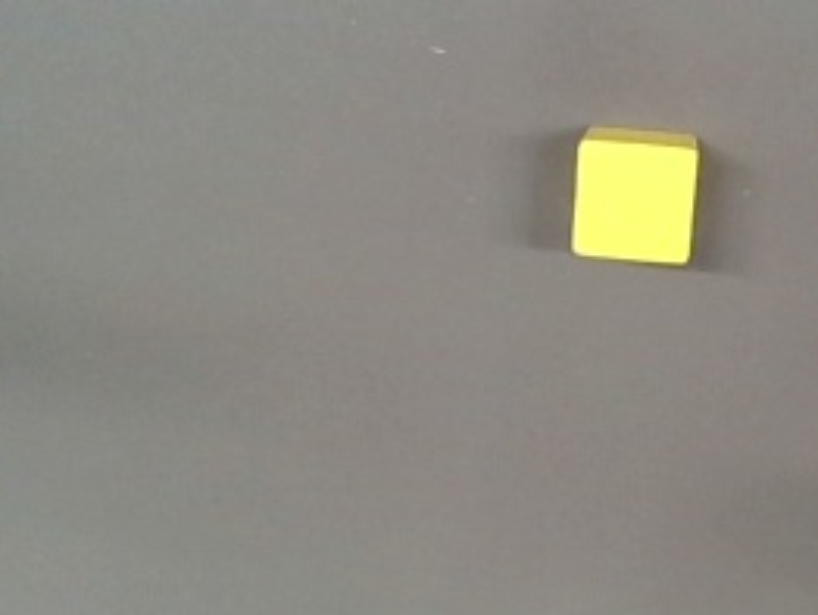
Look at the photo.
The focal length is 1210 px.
Along the camera's viewing axis, the yellow block is 50.3 cm out.
The width of the yellow block is 4.9 cm.
